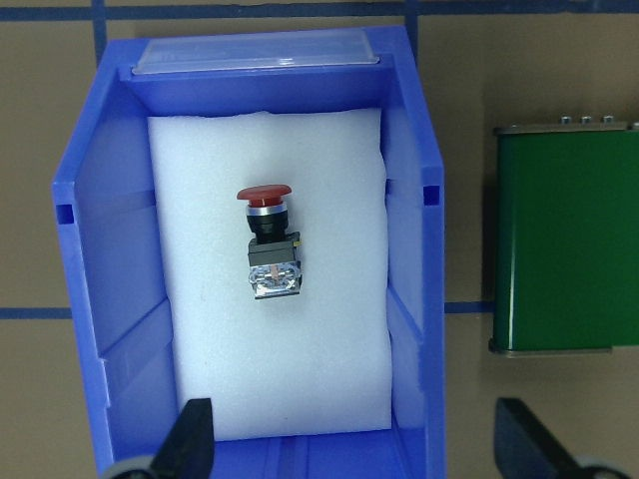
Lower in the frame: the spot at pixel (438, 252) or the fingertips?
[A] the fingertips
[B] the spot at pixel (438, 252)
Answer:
[A]
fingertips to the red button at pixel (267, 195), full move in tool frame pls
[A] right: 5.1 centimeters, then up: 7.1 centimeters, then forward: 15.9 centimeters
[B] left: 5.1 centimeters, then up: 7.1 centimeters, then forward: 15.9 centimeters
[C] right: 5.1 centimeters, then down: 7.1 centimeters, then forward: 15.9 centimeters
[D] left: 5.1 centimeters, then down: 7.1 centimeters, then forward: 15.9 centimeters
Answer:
[B]
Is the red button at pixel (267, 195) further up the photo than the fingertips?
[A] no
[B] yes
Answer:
[B]
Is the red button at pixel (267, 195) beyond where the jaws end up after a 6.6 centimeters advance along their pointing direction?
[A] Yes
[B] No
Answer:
[A]
